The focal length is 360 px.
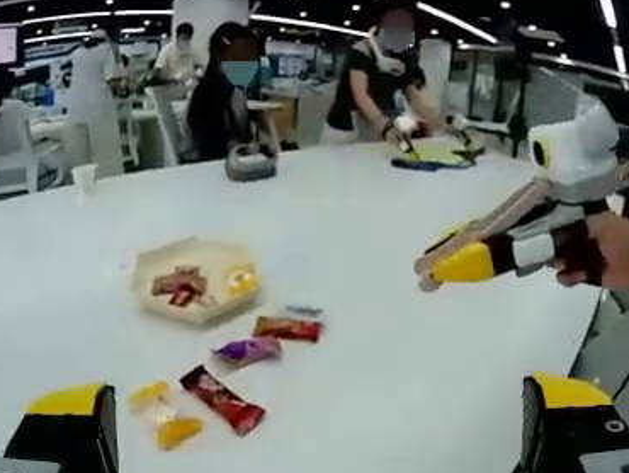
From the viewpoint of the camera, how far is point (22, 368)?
1.038ft

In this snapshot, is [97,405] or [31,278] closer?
[97,405]

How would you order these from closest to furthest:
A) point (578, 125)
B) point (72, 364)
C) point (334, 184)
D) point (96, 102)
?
point (578, 125)
point (72, 364)
point (334, 184)
point (96, 102)

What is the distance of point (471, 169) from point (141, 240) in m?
1.242

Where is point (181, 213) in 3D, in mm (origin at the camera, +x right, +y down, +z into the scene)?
(-304, -50, 782)

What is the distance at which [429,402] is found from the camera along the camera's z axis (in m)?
0.356

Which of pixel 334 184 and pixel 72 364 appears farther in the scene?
pixel 334 184

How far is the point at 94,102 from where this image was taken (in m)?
1.885

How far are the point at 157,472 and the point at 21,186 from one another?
6.780ft

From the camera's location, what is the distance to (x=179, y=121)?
4.539 feet

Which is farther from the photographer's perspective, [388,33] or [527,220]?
[388,33]

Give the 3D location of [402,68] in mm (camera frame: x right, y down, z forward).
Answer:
(409, -772, 1511)

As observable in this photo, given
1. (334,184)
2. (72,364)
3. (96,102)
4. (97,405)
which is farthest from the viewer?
(96,102)

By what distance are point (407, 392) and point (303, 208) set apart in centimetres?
55.4

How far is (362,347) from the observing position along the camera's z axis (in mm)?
438

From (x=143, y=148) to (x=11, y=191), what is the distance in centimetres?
136.5

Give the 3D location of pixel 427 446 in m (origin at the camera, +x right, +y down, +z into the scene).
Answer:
(0.111, 0.209, 0.301)

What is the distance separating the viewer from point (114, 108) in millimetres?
1966

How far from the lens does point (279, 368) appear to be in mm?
397

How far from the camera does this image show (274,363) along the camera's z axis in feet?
1.326

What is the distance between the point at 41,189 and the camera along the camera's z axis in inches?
66.49

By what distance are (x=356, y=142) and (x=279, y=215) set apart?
3.381ft

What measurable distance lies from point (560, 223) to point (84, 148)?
2.512 m
